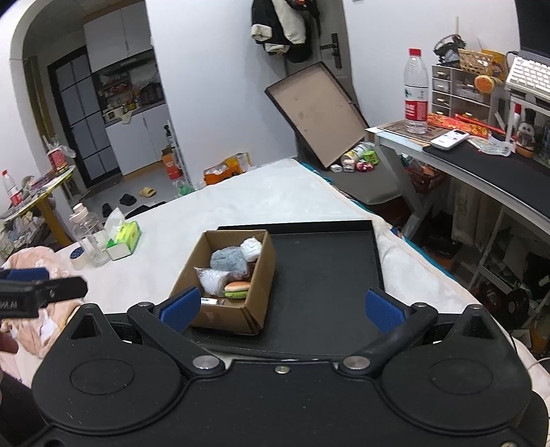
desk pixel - (x=481, y=162)
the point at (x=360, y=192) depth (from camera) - 854 millimetres
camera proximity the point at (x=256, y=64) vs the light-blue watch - no light-blue watch in this image
